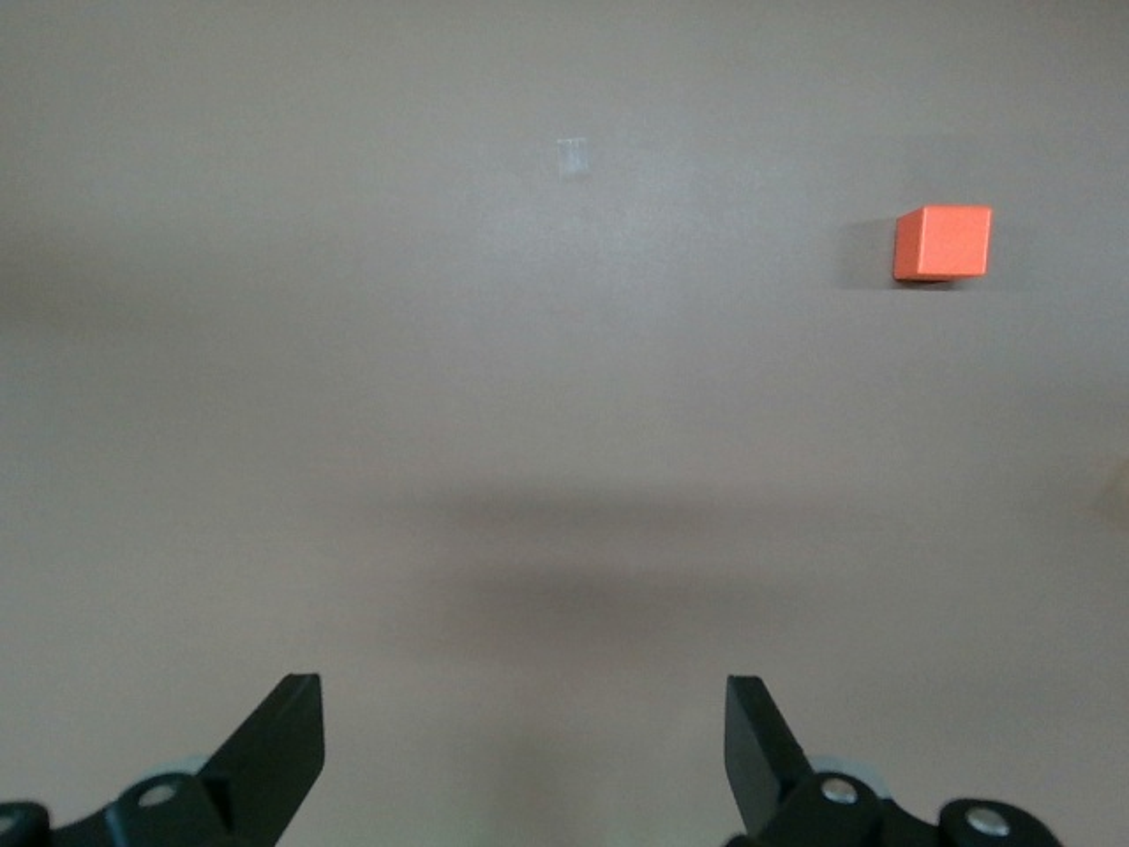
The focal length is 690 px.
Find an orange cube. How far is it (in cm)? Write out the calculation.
Pixel: (942, 239)
Opposite edges: (943, 205), (943, 279)
Size in pixels = 279 - 205 = 74 px
Real size ≈ 5.3 cm
Depth = focal length · real size / size in pixels = 690 · 5.3 / 74 = 49.4 cm
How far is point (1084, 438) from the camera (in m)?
0.55
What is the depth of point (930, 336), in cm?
55.3
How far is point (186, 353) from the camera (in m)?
0.60
